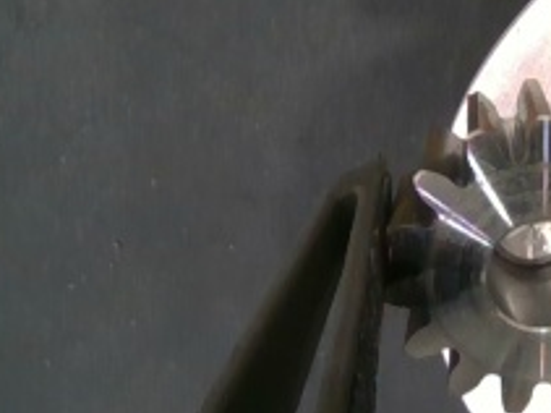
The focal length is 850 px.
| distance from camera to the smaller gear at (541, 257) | 10.3 cm |
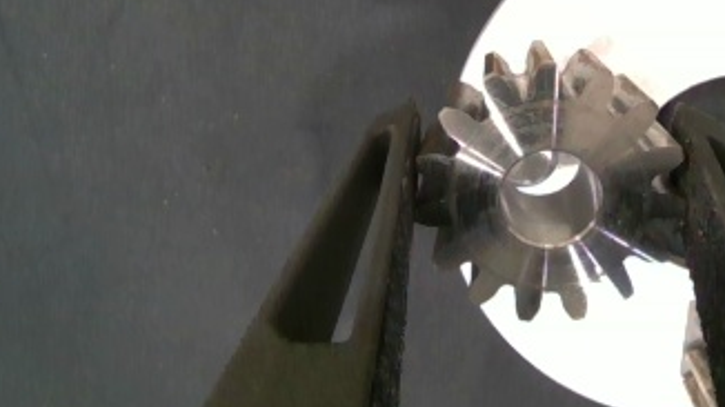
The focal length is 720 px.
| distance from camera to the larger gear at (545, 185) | 10.7 cm |
